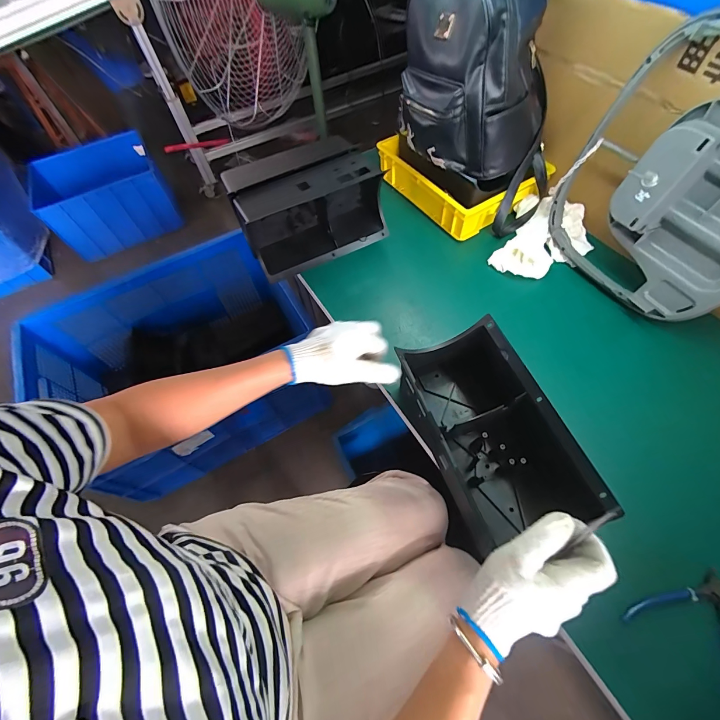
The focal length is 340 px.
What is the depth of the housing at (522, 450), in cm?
50.2
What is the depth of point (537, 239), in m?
0.686
